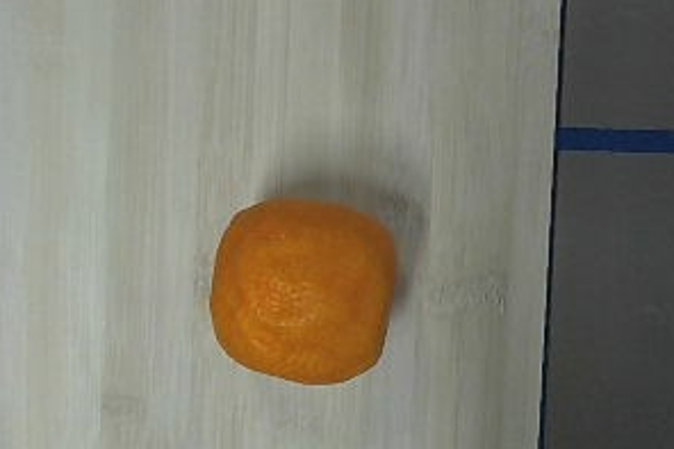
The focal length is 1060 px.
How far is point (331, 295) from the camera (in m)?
0.39
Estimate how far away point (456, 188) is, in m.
0.45
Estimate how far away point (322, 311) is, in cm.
38.4
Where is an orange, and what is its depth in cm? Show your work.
Location: (301, 295)
Endpoints: (285, 377), (318, 200)
Size in pixels = √((318 − 285)² + (377 − 200)²) = 180 px
True size ≈ 6.8 cm
Depth = focal length × true size / size in pixels = 1060 × 6.8 / 180 = 40.0 cm
